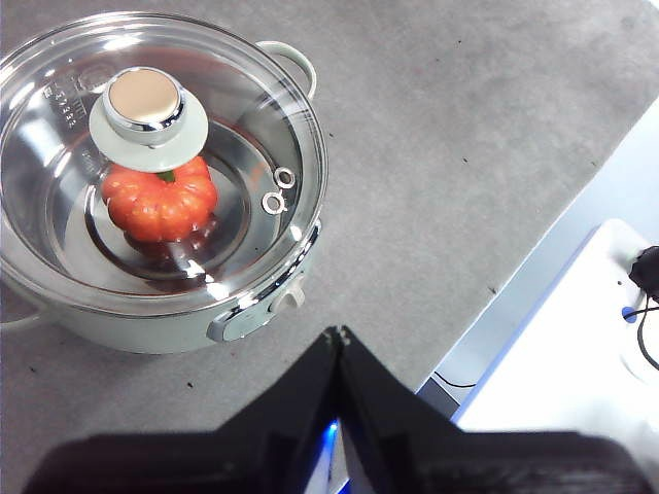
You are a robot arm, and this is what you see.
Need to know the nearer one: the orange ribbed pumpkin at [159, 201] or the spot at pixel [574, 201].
The orange ribbed pumpkin at [159, 201], it seems.
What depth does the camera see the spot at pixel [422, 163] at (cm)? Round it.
Estimated at 55 centimetres.
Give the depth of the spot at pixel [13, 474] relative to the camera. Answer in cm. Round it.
Close to 36 centimetres.
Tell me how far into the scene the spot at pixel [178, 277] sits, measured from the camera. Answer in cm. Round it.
Maybe 39 centimetres.
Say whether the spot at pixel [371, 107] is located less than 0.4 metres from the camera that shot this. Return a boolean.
false
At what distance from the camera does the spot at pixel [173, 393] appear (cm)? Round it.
The spot at pixel [173, 393] sits about 41 centimetres away.
